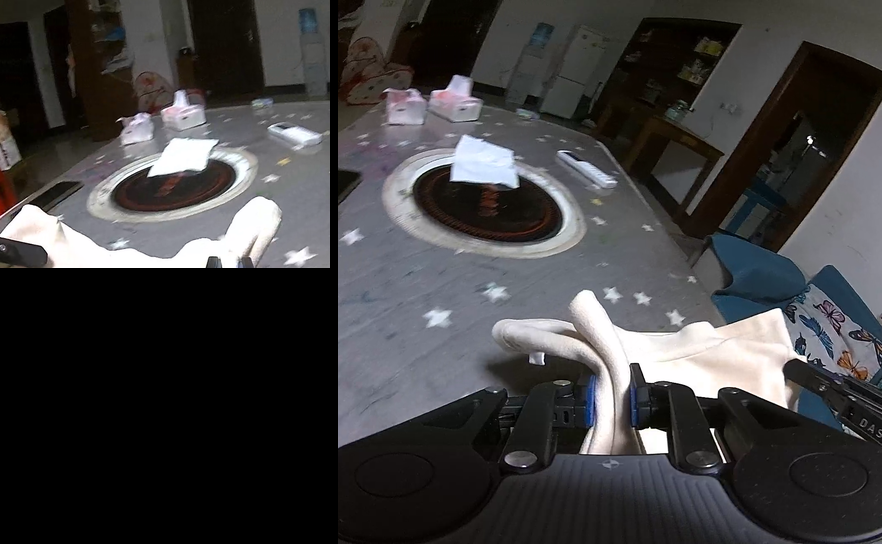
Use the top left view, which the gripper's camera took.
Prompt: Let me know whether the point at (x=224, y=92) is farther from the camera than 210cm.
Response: Yes.

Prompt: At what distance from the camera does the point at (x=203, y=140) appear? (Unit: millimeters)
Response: The camera is 795mm from the point at (x=203, y=140).

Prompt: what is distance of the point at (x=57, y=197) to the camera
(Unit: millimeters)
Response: It's roughly 610mm from the lens.

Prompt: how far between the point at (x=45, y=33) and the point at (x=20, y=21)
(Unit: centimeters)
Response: Just about 53.0cm.

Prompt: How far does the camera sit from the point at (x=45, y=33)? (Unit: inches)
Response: 190.4in.

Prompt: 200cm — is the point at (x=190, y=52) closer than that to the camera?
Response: No.

